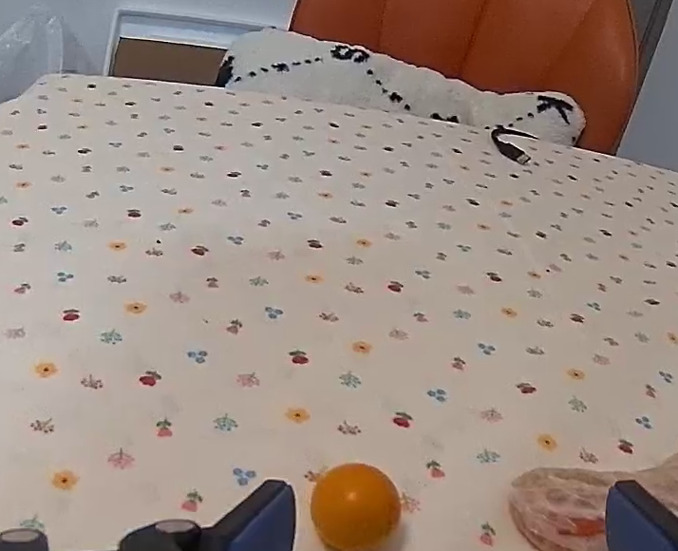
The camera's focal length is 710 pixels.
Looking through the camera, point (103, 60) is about 162.0 centimetres away.
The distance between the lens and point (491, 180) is 46.2 centimetres.
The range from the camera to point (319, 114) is 50.7 centimetres.
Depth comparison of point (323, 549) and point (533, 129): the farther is point (533, 129).
